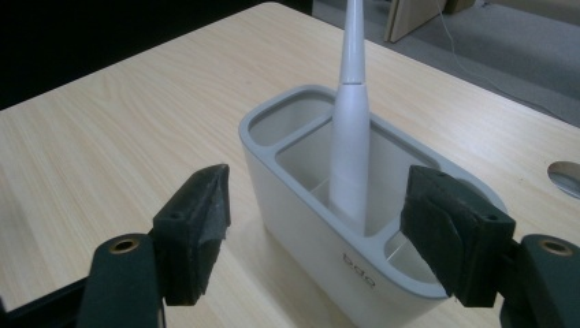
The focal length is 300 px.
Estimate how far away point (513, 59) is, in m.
1.523
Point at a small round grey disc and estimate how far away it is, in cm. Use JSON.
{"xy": [567, 178], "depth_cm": 30.5}
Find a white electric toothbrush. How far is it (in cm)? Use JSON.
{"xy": [350, 137], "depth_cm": 17.8}
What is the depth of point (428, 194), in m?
0.086
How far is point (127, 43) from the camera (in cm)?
55.7
